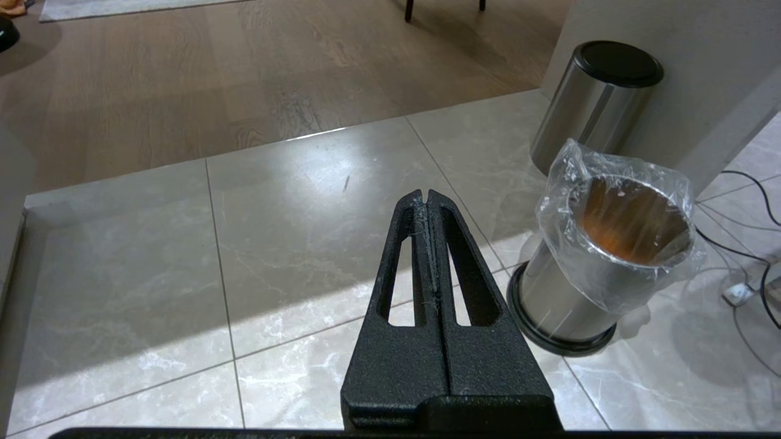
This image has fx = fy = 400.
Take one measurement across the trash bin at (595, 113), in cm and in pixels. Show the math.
Real size ~ 19.8 cm
Endpoints: (557, 89), (626, 132)
Apparent size = sqrt((626 - 557)**2 + (132 - 89)**2) = 81 px
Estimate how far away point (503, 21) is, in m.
1.784
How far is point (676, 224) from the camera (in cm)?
63.7
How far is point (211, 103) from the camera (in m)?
1.309
